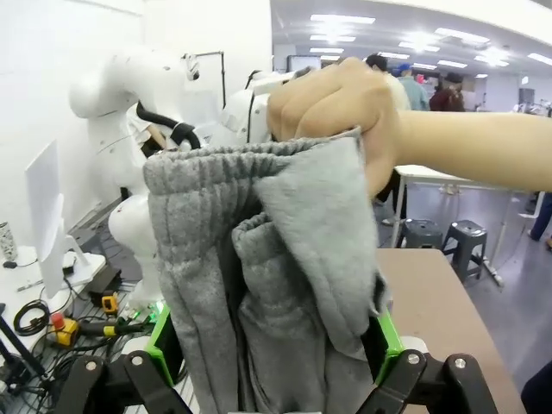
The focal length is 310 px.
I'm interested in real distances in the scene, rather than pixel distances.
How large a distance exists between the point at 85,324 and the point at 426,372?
931 millimetres

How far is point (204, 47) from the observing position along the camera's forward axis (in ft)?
10.701

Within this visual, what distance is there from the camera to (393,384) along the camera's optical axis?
0.253 feet

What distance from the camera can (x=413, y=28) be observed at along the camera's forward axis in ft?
14.101

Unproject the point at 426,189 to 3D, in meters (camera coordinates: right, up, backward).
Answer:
(2.051, 0.357, -3.940)

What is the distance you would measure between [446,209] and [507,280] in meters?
1.441

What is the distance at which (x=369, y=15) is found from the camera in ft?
13.229

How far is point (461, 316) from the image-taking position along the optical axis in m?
0.638

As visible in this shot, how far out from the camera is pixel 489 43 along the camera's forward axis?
12.994 ft

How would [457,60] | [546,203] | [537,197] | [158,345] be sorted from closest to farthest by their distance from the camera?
[158,345] < [546,203] < [537,197] < [457,60]

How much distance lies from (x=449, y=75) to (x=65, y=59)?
4.283 meters

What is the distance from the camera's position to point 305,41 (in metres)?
5.154

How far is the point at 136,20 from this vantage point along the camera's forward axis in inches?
116.99

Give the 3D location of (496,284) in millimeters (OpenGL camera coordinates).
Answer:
(1748, -548, -2014)

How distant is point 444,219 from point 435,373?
11.378ft

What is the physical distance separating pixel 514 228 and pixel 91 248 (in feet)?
13.406

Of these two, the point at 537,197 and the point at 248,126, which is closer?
the point at 248,126

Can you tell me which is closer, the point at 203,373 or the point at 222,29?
the point at 203,373

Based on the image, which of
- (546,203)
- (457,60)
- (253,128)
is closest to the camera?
(253,128)

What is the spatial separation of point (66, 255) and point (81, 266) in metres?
0.087

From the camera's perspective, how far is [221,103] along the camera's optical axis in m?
2.445

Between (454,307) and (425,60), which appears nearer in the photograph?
(454,307)

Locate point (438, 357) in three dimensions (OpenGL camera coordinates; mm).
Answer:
(333, -292, -537)
